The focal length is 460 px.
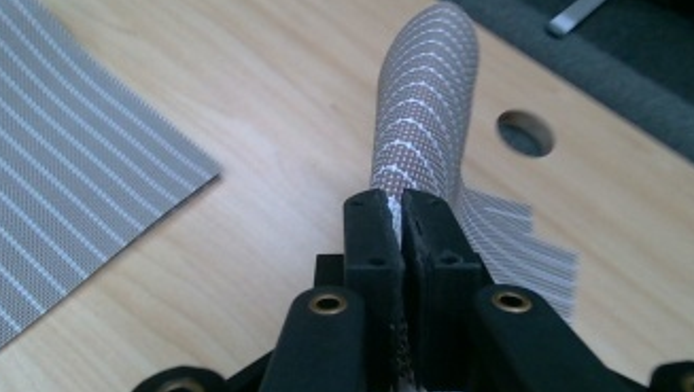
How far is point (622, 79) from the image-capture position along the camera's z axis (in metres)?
1.413

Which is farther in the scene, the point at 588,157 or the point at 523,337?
the point at 588,157

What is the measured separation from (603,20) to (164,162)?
1.718m

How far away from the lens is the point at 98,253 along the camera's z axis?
260 mm

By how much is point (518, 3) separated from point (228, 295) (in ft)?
5.250

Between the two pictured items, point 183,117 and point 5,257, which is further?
point 183,117

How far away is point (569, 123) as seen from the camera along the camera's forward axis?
0.378 m

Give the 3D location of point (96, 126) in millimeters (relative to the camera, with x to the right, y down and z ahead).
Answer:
(-164, -46, 302)

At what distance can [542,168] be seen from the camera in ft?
1.142

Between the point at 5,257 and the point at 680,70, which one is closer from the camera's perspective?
the point at 5,257

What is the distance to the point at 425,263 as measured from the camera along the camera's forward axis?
80 mm

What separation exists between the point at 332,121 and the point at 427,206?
0.246m

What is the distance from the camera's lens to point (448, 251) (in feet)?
0.268

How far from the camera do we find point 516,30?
1455mm

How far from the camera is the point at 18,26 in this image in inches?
12.44

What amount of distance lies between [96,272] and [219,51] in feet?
0.616

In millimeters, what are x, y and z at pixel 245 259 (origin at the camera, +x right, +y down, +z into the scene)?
(-60, 38, 273)
